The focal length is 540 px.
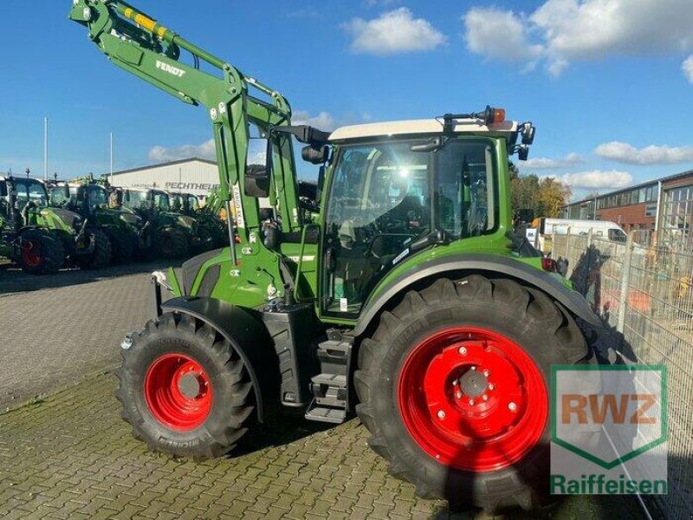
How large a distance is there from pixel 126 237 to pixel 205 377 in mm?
14992

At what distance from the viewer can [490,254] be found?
355 cm

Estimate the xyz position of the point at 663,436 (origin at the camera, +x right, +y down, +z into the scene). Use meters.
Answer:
(2.11, 1.17, 3.61)

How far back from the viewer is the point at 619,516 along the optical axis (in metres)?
3.28

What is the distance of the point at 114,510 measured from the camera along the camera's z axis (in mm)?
3320

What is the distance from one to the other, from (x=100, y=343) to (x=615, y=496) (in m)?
6.33

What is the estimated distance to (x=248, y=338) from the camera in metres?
3.93

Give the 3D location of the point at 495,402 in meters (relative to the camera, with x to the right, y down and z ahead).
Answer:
(0.95, 0.91, 3.46)

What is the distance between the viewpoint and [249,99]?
5.09m

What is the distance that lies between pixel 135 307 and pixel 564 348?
869 cm

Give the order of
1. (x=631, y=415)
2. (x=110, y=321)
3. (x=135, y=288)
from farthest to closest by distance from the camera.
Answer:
(x=135, y=288)
(x=110, y=321)
(x=631, y=415)

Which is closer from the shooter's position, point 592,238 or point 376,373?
point 376,373

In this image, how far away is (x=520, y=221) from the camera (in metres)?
5.23

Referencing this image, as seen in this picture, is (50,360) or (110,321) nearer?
(50,360)

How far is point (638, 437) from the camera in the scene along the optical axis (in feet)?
12.8

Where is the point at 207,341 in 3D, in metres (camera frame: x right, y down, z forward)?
(-0.99, 0.58, 3.88)

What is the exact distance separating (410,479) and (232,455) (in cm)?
139

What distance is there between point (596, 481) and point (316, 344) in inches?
83.0

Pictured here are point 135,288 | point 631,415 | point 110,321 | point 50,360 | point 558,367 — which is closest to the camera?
point 558,367

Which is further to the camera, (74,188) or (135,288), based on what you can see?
(74,188)

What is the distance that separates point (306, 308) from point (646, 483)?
2601mm

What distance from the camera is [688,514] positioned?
2977mm

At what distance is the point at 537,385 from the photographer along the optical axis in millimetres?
3271
